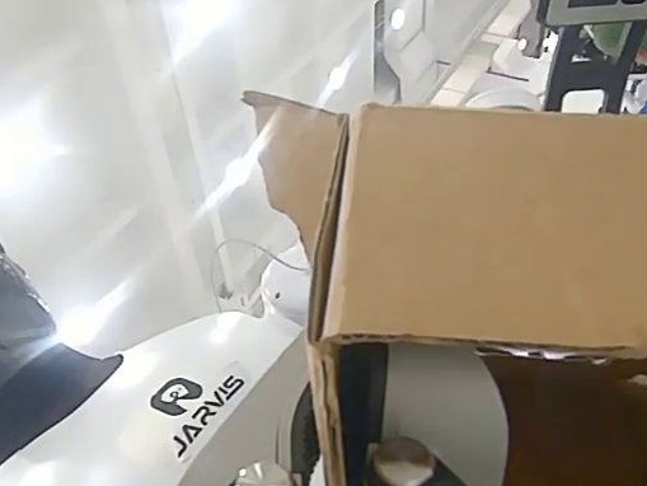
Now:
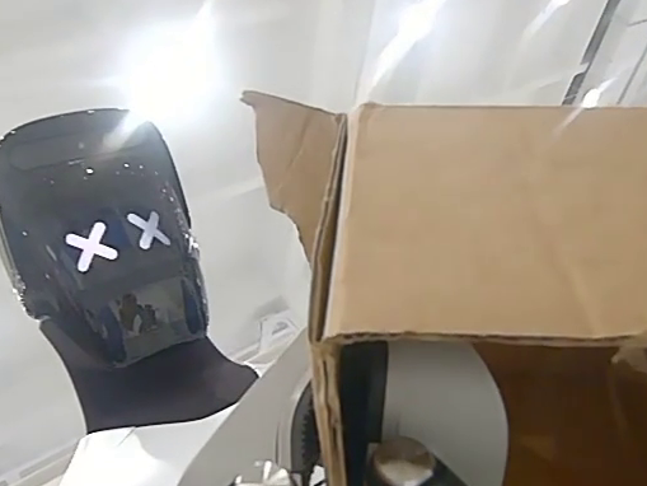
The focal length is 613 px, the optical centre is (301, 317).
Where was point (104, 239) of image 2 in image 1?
out of view
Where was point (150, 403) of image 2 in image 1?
[30, 427]
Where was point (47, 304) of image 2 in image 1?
out of view
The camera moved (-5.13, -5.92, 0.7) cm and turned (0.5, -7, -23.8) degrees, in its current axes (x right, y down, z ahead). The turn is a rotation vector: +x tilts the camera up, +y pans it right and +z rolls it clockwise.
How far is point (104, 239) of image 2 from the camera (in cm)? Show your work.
Same point in image 1: out of view, so can't triangulate
Depth by eye ≈ 48.4 cm
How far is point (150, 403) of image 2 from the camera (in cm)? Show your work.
Same point in image 1: (30, 427)
Lens distortion: small
Without the rotation = (30, 427) rotated by (-0.5, 7, 23.8) degrees = (92, 329)
Shift in y = 329 - 403 = -74 px
Pixels from centre = 329 - 317 = 12 px
Depth = (focal length · move down - pixels from centre · move ahead) / shift = (613 · (-5.92) - 12 · 0.7) / (-74) = (-3628.96 - 8.4) / (-74) = -3637.36 / (-74) = 49.2 cm
